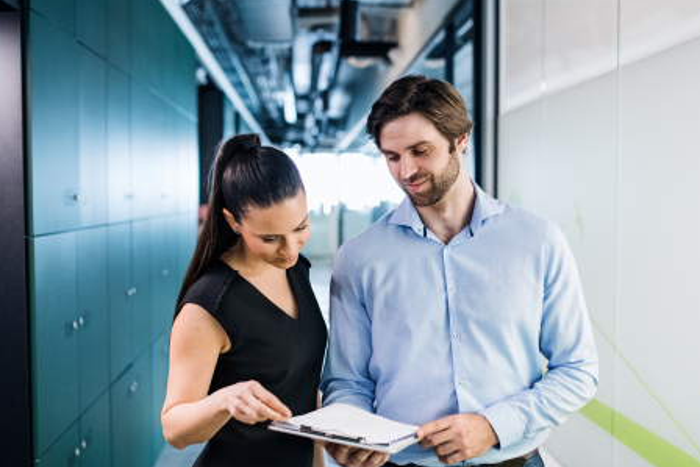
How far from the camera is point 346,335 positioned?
5.31 feet

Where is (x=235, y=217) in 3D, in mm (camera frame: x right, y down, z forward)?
(-235, -32, 1480)

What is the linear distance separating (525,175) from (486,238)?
2.13 m

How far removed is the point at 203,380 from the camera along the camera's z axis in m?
1.37

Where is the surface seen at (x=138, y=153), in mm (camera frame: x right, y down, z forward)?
(-1152, -433, 3954)

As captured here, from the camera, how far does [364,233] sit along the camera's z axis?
1.67 metres

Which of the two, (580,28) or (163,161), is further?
(163,161)

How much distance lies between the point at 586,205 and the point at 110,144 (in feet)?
6.95

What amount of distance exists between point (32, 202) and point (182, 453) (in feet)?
9.11

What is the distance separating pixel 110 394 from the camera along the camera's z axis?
3.34 metres

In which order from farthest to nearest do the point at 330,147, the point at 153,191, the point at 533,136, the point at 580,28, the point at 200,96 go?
1. the point at 330,147
2. the point at 200,96
3. the point at 153,191
4. the point at 533,136
5. the point at 580,28

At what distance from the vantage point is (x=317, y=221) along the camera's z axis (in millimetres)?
18564

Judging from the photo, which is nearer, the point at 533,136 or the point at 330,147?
the point at 533,136

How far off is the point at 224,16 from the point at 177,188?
261cm

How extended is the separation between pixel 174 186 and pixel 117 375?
1.96m

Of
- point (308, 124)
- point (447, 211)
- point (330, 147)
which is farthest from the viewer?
point (330, 147)

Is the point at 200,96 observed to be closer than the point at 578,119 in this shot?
No

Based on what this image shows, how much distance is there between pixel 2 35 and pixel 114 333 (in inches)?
61.4

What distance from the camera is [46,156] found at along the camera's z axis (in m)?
2.48

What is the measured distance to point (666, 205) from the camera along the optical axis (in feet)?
6.78

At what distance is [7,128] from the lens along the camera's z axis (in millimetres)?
2347

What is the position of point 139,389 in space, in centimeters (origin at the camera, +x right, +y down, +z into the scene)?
(-116, 87, 400)

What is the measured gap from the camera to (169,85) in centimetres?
488
